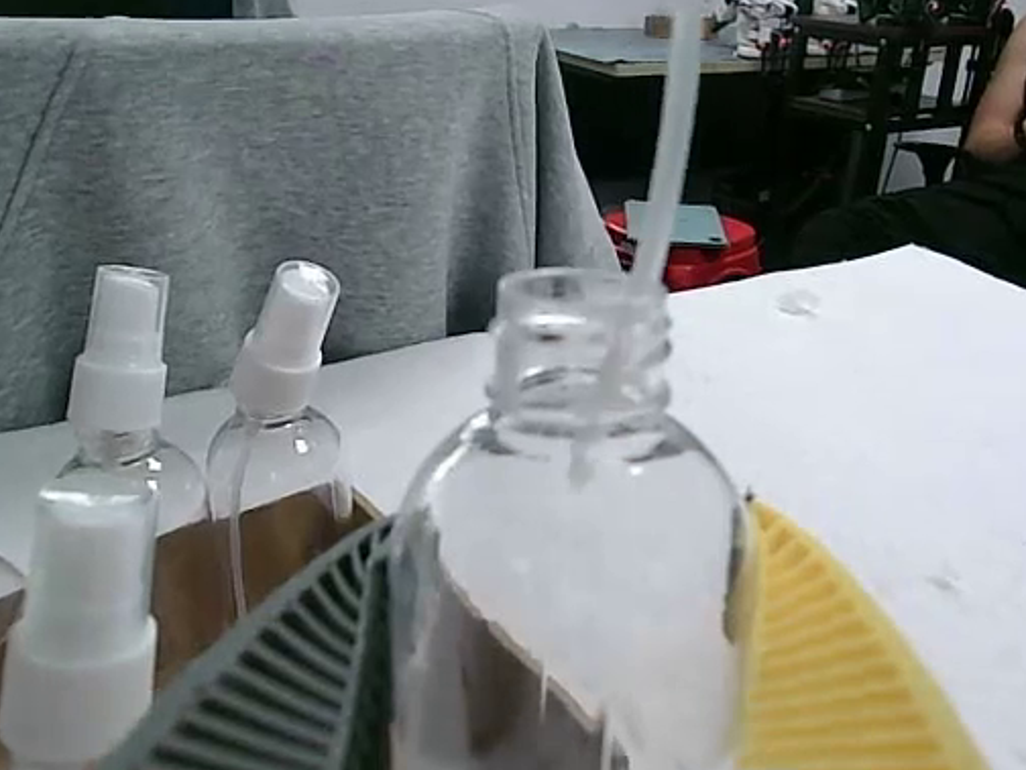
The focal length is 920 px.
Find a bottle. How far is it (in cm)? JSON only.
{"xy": [571, 551], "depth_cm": 9.2}
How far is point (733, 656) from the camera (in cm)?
9.7
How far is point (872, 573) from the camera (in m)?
0.431
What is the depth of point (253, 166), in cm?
50.7
